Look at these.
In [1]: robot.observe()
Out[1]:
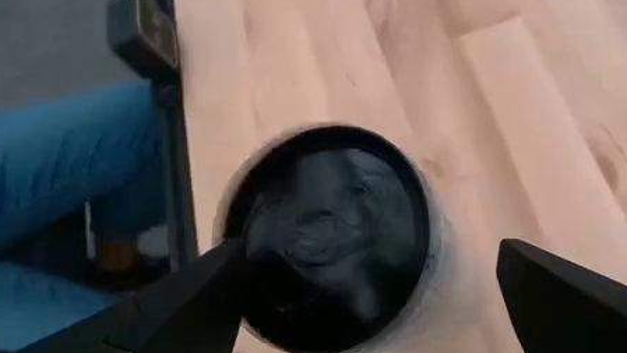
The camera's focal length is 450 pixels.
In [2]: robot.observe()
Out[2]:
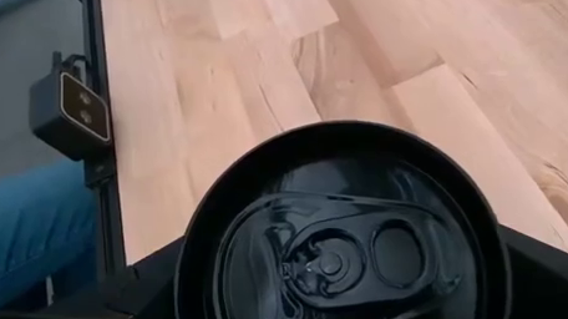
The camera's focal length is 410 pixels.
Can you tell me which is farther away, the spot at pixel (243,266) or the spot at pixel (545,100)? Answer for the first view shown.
spot at pixel (545,100)
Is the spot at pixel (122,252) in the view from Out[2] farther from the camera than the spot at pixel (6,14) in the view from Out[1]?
No
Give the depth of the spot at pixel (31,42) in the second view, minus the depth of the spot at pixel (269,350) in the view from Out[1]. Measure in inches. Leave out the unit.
69.4
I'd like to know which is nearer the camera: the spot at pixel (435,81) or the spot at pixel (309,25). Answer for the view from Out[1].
spot at pixel (435,81)
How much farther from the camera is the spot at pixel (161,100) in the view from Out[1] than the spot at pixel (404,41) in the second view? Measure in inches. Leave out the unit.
2.2
